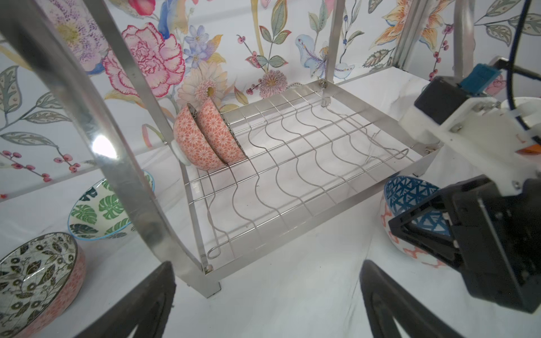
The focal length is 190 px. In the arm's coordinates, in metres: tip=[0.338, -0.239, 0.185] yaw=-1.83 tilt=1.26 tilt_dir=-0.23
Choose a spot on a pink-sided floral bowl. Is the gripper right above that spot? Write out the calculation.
Pink-sided floral bowl: at (190, 139)
Going straight down, the gripper lands at: (280, 326)
Error right in the picture: about -0.118 m
Error up in the picture: about 0.189 m
Picture right, in the arm's axes = (cos(yaw), sin(yaw)) = (cos(-1.83), sin(-1.83)) = (-0.256, -0.967)
Picture up, in the arm's axes = (-sin(yaw), cos(yaw)) = (0.967, -0.256)
Move = error right * picture right + error up * picture up = -0.118 * (-0.256, -0.967) + 0.189 * (0.967, -0.256) = (0.213, 0.066) m
Goal = tip + move = (0.338, -0.239) + (0.213, 0.066) = (0.551, -0.173) m
Distance to move = sqrt(0.213^2 + 0.066^2) = 0.223 m
Lined up (within 0.02 m)? 0.223 >= 0.02, so no
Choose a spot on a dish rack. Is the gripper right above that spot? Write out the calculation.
Dish rack: at (325, 148)
Going straight down, the gripper lands at: (280, 326)
Error right in the picture: about 0.104 m
Error up in the picture: about 0.266 m
Picture right, in the arm's axes = (cos(yaw), sin(yaw)) = (cos(-1.83), sin(-1.83)) = (-0.256, -0.967)
Picture up, in the arm's axes = (-sin(yaw), cos(yaw)) = (0.967, -0.256)
Move = error right * picture right + error up * picture up = 0.104 * (-0.256, -0.967) + 0.266 * (0.967, -0.256) = (0.231, -0.169) m
Goal = tip + move = (0.338, -0.239) + (0.231, -0.169) = (0.569, -0.408) m
Distance to move = sqrt(0.231^2 + (-0.169)^2) = 0.286 m
Lined up (within 0.02 m)? 0.286 >= 0.02, so no
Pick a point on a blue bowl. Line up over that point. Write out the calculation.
Blue bowl: at (406, 190)
Going straight down, the gripper lands at: (280, 326)
Error right in the picture: about 0.163 m
Error up in the picture: about 0.112 m
Picture right, in the arm's axes = (cos(yaw), sin(yaw)) = (cos(-1.83), sin(-1.83)) = (-0.256, -0.967)
Picture up, in the arm's axes = (-sin(yaw), cos(yaw)) = (0.967, -0.256)
Move = error right * picture right + error up * picture up = 0.163 * (-0.256, -0.967) + 0.112 * (0.967, -0.256) = (0.067, -0.186) m
Goal = tip + move = (0.338, -0.239) + (0.067, -0.186) = (0.405, -0.425) m
Distance to move = sqrt(0.067^2 + (-0.186)^2) = 0.198 m
Lined up to begin with (within 0.02 m)? 0.198 >= 0.02, so no
